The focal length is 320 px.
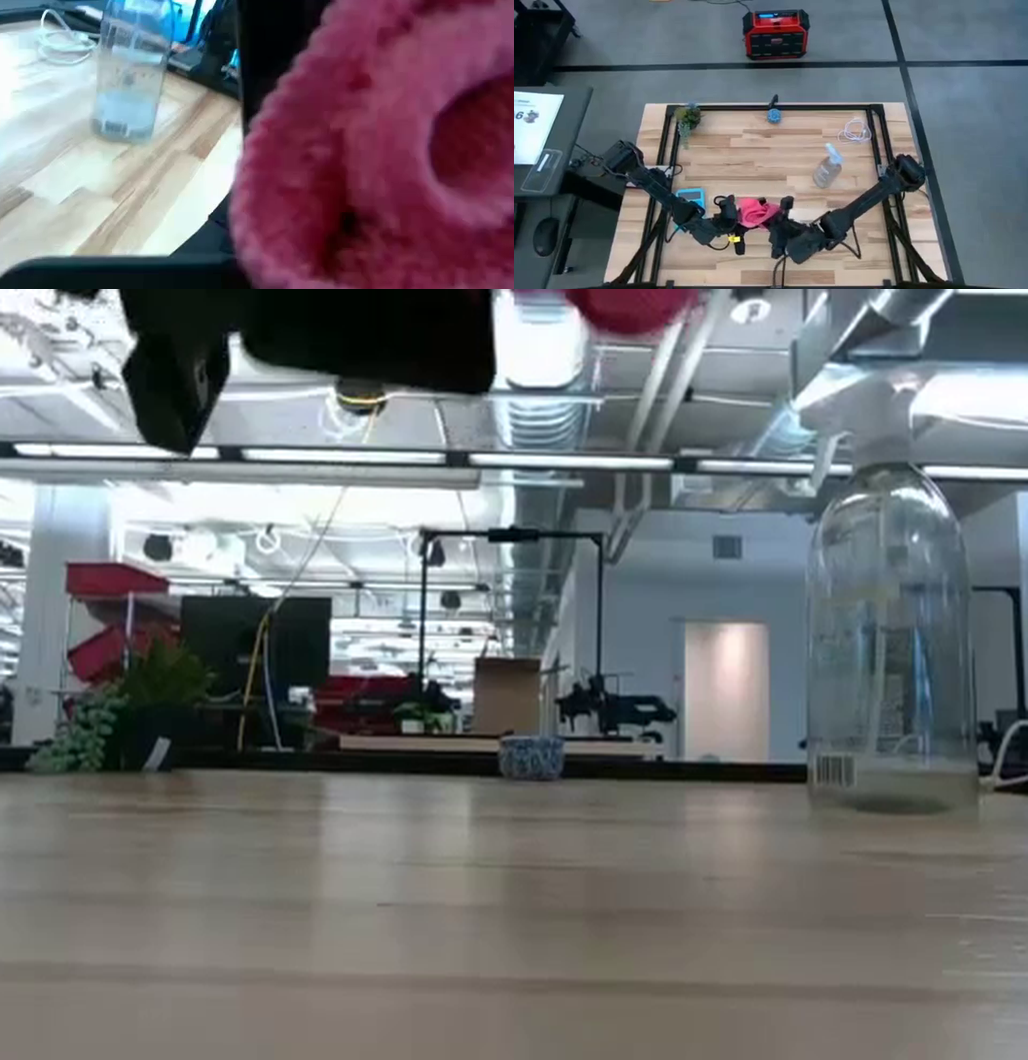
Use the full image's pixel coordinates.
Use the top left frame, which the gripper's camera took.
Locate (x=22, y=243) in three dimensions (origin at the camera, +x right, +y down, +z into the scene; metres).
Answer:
(-0.192, 0.082, 0.246)

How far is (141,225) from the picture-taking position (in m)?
0.31

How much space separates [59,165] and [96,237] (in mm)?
108

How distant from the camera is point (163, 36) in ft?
1.19

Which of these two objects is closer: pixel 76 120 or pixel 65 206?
pixel 65 206

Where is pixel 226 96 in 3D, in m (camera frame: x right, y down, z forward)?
(-0.062, -0.097, 0.630)

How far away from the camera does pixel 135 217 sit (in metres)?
0.31

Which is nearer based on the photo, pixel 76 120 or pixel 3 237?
pixel 3 237

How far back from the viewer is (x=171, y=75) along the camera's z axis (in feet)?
2.09

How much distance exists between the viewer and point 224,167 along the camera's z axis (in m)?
0.43

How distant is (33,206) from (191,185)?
163 millimetres

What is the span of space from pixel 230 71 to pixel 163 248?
0.43 metres

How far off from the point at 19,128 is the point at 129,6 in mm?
200

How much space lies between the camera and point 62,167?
332mm

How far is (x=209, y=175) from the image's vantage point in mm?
409

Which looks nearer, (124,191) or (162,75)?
(124,191)

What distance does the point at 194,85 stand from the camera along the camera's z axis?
25.14 inches
